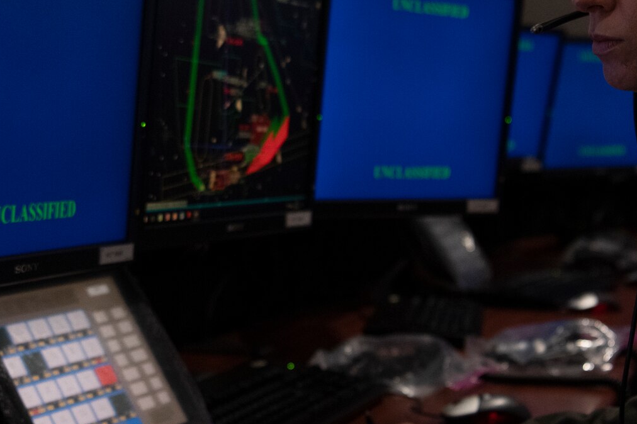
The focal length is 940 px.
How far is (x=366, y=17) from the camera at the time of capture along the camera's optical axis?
167 cm

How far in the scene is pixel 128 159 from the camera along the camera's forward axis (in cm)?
124

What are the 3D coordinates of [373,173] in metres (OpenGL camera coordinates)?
(0.10, 0.07, -1.75)

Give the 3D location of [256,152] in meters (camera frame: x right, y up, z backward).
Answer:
(-0.10, 0.09, -1.50)

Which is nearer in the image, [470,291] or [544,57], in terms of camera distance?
[470,291]

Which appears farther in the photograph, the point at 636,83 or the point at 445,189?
the point at 445,189

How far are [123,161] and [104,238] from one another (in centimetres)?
10

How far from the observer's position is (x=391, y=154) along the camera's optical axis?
5.78ft

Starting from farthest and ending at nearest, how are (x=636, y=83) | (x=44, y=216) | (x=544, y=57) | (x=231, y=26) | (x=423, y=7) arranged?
1. (x=544, y=57)
2. (x=423, y=7)
3. (x=231, y=26)
4. (x=44, y=216)
5. (x=636, y=83)

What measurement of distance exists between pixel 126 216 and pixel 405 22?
0.72 metres

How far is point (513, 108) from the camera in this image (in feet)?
8.58

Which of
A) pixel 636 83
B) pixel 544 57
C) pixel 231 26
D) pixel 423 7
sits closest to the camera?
pixel 636 83

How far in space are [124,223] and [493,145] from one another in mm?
898

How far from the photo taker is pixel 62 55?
1.11 m

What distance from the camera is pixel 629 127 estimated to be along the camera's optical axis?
3120 millimetres

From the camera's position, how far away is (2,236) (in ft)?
3.50

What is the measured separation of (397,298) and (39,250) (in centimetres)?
99

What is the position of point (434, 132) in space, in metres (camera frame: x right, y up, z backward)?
(0.22, 0.15, -1.80)

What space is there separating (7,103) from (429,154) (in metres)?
0.93

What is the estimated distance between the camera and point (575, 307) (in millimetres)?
1913

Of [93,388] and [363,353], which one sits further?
[363,353]

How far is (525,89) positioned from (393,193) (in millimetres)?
972

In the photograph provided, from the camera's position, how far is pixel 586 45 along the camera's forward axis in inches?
113
